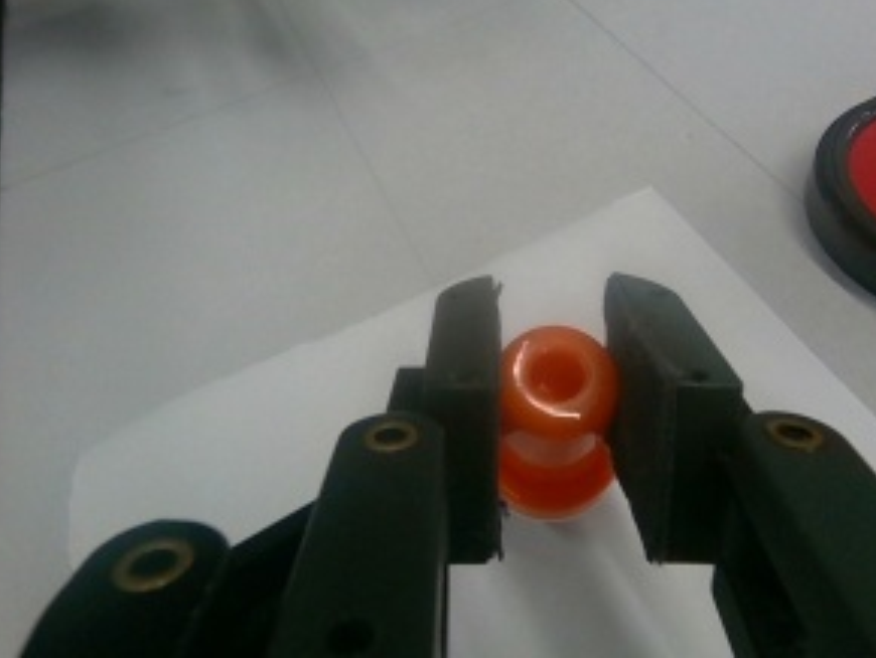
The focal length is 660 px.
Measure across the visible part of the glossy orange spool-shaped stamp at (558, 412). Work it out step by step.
Real span ≈ 2.9 cm
Edge pixels: (555, 518), (561, 328)
Apparent span = √((561 - 555)² + (518 - 328)²) = 190 px
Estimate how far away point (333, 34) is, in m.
0.237
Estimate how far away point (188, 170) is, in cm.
20.2
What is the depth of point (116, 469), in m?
0.142
